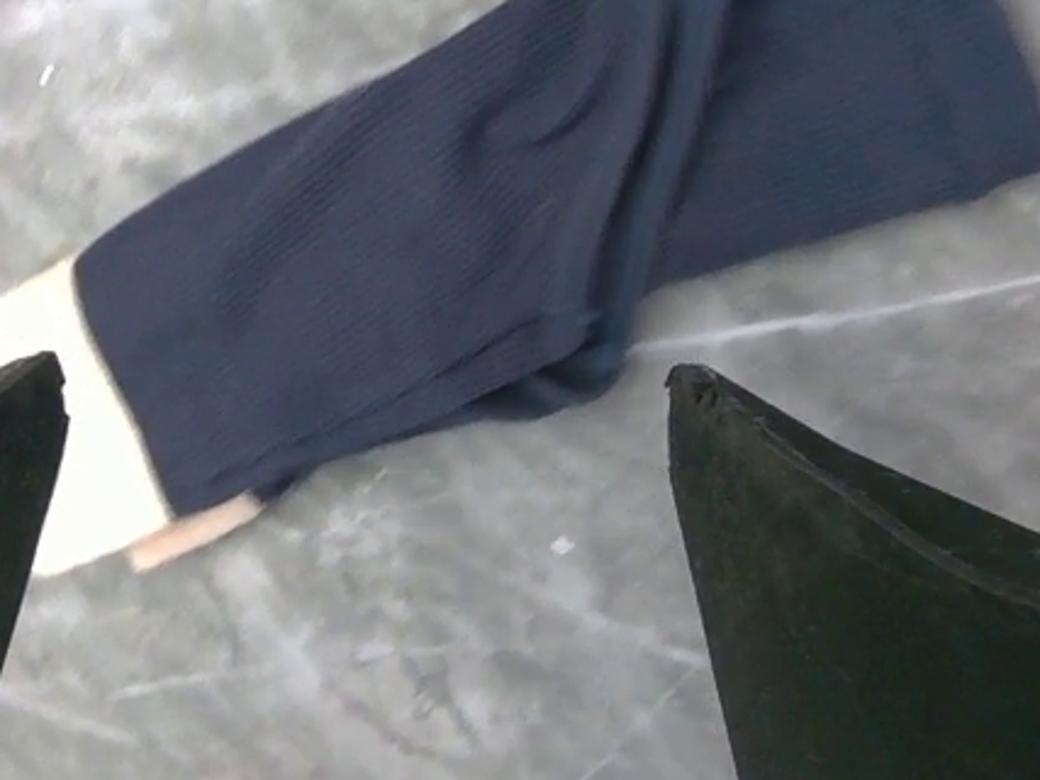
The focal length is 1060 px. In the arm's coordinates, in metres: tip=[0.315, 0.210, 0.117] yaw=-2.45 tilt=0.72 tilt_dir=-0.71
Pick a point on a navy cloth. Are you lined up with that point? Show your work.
Navy cloth: at (746, 86)
Where the gripper would land if it went straight down: (427, 279)
Gap right in the picture: about 0.066 m
Gap up in the picture: about 0.041 m
Picture right, in the arm's axes = (cos(yaw), sin(yaw)) = (cos(-2.45), sin(-2.45)) = (-0.770, -0.638)
Picture up, in the arm's axes = (-sin(yaw), cos(yaw)) = (0.638, -0.770)
Move = gap right * picture right + gap up * picture up = 0.066 * (-0.770, -0.638) + 0.041 * (0.638, -0.770) = (-0.025, -0.074) m
Target = tip + move = (0.315, 0.210) + (-0.025, -0.074) = (0.290, 0.136) m
Distance to move = sqrt((-0.025)^2 + (-0.074)^2) = 0.078 m
Lined up (within 0.02 m)? 0.078 >= 0.02, so no
